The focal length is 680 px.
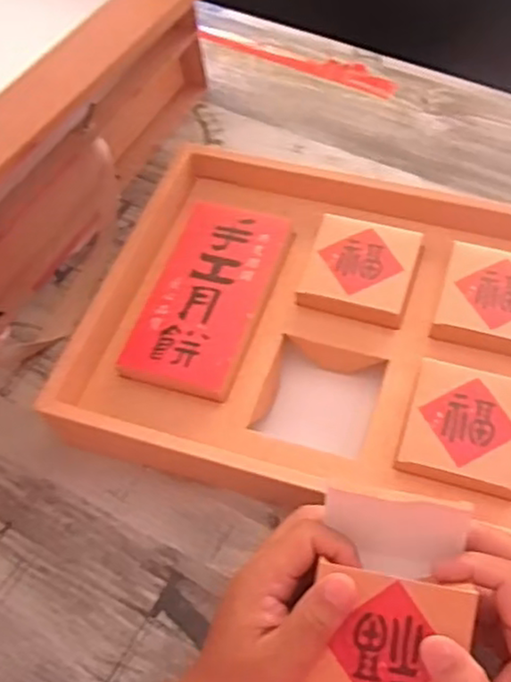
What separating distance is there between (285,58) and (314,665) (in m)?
0.650

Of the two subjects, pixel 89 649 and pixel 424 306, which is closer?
pixel 89 649

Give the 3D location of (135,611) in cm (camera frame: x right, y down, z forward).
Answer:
(-8.2, 18.8, 47.0)

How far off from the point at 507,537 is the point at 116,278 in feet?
1.161

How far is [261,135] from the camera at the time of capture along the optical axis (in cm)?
71.9

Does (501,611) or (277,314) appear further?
(277,314)

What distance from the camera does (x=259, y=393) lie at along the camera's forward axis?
515 millimetres

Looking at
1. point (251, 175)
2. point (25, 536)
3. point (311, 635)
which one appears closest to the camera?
point (311, 635)

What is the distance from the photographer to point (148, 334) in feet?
1.742

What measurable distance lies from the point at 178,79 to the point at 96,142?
18.3 cm

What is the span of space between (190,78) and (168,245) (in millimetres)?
263

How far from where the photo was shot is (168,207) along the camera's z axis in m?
0.608

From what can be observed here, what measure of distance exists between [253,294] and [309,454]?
140 millimetres

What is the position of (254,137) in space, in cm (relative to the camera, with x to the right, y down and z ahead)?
(0.2, -20.7, 71.8)

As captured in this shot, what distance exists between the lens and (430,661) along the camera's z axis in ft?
1.068

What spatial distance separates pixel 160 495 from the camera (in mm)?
516

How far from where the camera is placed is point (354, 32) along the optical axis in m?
1.134

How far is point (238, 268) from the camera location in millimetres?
555

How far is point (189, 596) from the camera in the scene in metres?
0.471

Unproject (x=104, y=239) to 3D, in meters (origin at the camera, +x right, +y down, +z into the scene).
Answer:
(-0.137, -0.092, 0.660)

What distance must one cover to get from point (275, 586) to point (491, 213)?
36.1cm

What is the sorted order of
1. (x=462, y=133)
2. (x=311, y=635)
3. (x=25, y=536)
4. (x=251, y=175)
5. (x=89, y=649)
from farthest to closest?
(x=462, y=133) > (x=251, y=175) > (x=25, y=536) > (x=89, y=649) > (x=311, y=635)

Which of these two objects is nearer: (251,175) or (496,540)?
(496,540)
